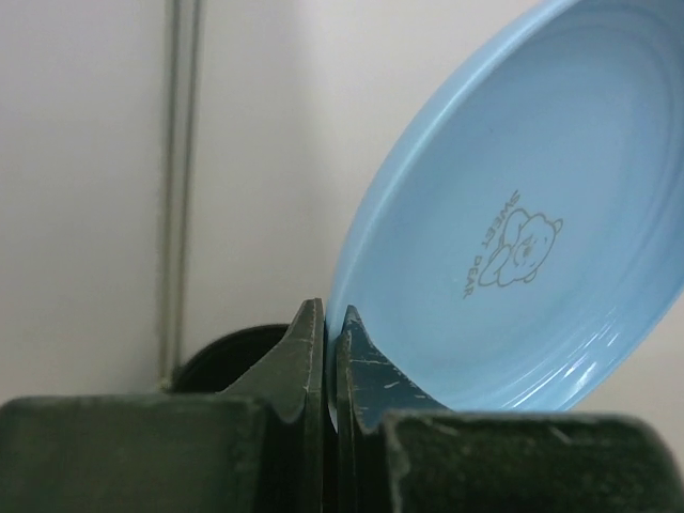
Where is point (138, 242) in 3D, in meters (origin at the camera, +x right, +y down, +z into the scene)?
(-0.256, -0.018, 0.570)

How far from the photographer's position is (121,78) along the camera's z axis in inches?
17.39

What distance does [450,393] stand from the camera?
210 millimetres

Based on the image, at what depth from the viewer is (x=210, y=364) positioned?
44.0 cm

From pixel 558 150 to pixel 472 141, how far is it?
44mm

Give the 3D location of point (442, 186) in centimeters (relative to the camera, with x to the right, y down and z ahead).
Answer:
(3.1, -2.2, 14.4)

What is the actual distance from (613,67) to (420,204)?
80 mm

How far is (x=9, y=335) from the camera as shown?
17.10 inches

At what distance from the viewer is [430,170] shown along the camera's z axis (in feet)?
0.450

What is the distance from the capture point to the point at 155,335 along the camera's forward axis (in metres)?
0.707

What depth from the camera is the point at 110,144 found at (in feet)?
1.519

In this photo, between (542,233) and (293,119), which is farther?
(293,119)

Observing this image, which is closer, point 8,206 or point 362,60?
point 8,206

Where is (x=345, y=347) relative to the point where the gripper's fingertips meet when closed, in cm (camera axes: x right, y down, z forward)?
(0.5, 0.1, -4.4)

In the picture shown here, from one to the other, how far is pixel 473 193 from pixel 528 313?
0.087 metres

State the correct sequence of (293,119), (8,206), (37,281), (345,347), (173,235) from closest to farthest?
(345,347)
(8,206)
(37,281)
(293,119)
(173,235)

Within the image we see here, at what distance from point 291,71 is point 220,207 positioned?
0.205 meters

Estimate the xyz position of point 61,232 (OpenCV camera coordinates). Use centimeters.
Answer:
(-27.8, -2.4, 44.7)

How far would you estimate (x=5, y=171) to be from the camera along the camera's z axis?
36.6cm

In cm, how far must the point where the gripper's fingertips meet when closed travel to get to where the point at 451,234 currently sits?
5.1

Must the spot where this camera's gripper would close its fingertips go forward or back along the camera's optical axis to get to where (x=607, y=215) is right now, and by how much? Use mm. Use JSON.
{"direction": "forward", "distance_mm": 52}

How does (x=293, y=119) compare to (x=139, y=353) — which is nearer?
(x=293, y=119)

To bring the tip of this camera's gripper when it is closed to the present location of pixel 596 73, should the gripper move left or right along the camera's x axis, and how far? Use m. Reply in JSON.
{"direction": "right", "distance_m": 0.086}

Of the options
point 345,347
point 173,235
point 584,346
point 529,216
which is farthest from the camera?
point 173,235

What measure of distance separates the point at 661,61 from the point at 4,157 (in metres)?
0.431

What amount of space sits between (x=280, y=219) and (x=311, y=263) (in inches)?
2.71

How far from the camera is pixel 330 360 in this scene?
106 millimetres
